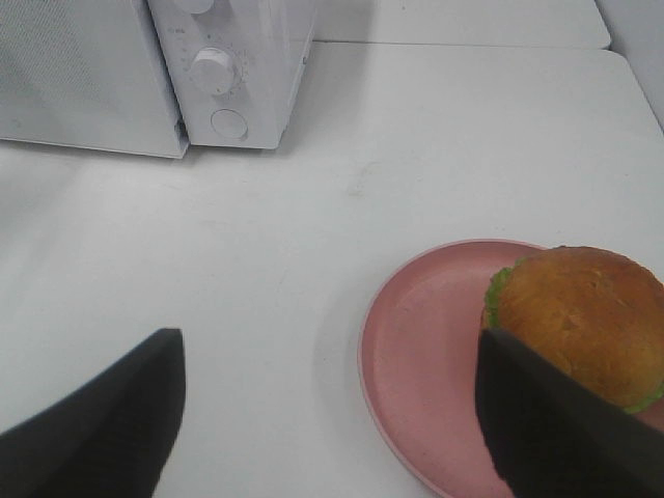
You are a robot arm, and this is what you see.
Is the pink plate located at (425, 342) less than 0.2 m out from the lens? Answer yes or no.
no
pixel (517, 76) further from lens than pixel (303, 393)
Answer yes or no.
yes
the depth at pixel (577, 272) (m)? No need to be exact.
0.28 m
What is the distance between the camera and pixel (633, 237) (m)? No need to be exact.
0.46 m
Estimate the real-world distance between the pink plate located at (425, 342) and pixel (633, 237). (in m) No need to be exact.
0.22 m
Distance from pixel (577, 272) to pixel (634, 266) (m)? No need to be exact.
0.03 m
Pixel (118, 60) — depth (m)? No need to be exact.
0.47 m
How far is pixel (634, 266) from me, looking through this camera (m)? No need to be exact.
0.29 m
